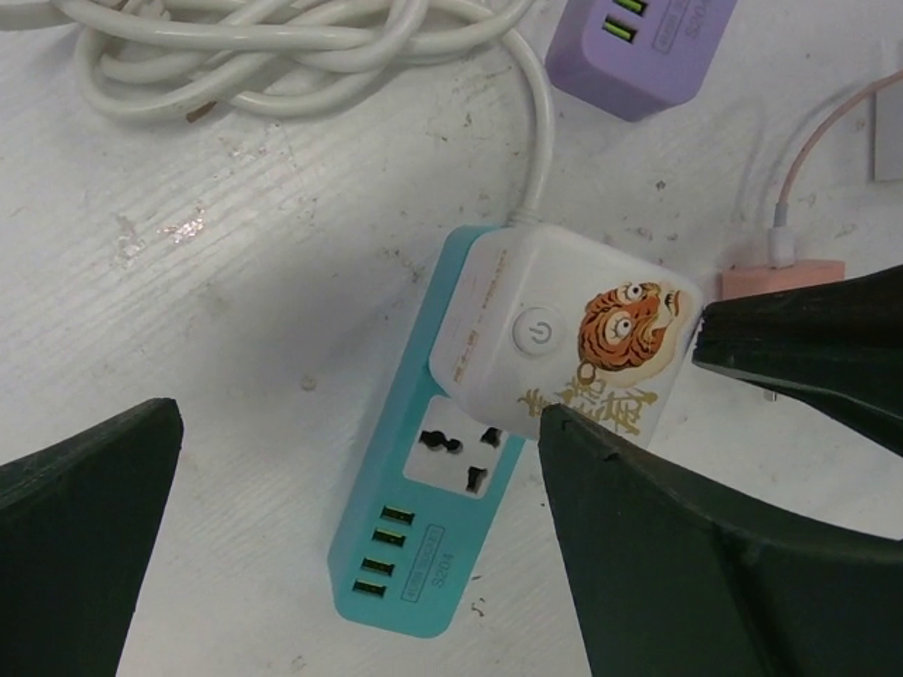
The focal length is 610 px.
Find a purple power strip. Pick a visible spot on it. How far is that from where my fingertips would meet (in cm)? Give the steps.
Where the fingertips would meet: at (358, 415), depth ≈ 14.9 cm
Purple power strip: at (629, 59), depth ≈ 21.1 cm
Ahead = object depth − fingertip depth = 21.1 − 14.9 = 6.2 cm
Right of the fingertips ≈ 9.3 cm
Down from the fingertips ≈ -11.7 cm
Total distance = √(ahead² + right² + down²) = √(6.2² + 9.3² + (-11.7)²) = 16.2 cm
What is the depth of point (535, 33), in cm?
23.5
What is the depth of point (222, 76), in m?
0.20
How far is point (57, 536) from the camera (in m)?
0.09
